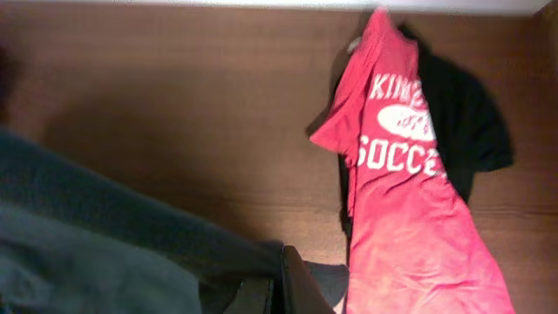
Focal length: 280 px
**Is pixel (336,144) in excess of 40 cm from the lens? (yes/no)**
Yes.

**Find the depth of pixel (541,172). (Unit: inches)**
20.1 in.

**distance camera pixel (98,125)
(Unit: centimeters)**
52.7 cm.

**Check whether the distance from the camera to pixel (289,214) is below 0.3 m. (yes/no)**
No.

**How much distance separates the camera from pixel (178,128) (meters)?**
0.527 m.

